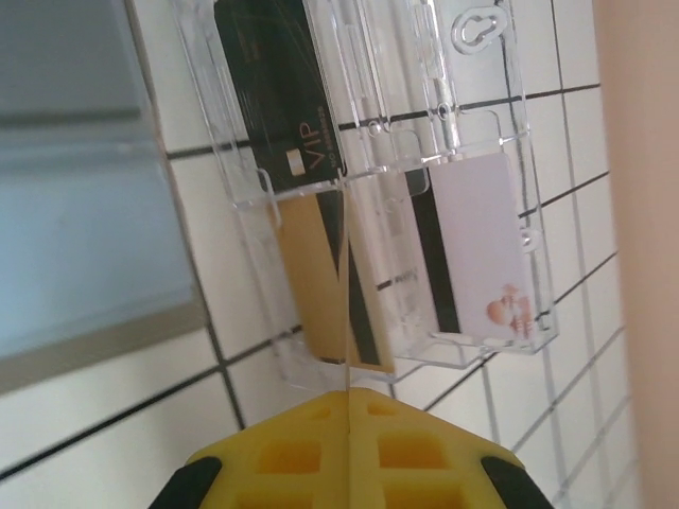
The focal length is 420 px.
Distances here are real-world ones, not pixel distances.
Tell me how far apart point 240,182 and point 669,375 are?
0.598 metres

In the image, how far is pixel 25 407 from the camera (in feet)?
0.501

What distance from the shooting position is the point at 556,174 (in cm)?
40.7

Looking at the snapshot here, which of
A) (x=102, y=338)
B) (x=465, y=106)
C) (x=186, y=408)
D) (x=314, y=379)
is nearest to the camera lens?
(x=102, y=338)

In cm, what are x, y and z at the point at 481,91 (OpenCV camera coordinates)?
(11.1, -13.1, 32.6)

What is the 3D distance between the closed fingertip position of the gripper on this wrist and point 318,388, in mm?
148

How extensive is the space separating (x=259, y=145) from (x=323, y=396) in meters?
0.146

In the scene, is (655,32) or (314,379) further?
(655,32)

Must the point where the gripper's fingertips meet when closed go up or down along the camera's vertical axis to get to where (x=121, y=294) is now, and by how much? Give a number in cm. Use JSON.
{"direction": "up", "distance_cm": 2.0}

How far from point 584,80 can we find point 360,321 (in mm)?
412

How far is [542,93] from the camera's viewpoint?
38.8 centimetres

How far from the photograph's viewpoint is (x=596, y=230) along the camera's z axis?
1.550 feet

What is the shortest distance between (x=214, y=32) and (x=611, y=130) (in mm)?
480

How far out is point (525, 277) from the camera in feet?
0.603

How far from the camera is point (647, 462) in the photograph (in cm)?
57.6

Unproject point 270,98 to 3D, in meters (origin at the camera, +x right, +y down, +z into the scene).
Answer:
(-0.031, -0.072, 0.187)

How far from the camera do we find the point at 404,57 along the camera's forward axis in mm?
272

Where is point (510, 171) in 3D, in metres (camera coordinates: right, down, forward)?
(0.071, -0.037, 0.174)

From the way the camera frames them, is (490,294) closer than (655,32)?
Yes

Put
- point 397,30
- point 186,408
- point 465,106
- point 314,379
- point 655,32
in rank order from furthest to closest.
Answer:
point 655,32 > point 465,106 > point 397,30 > point 314,379 > point 186,408

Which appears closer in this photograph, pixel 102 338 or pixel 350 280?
pixel 102 338

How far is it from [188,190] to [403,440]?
6.10 inches

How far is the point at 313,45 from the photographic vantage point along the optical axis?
16.3 centimetres

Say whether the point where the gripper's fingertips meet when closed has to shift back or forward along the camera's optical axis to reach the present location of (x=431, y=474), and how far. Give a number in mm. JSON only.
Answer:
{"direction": "back", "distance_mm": 34}

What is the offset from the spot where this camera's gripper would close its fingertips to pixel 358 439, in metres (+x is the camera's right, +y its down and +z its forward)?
(0.001, -0.005, -0.024)

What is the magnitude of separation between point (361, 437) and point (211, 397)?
0.485 ft

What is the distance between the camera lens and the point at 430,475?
58 millimetres
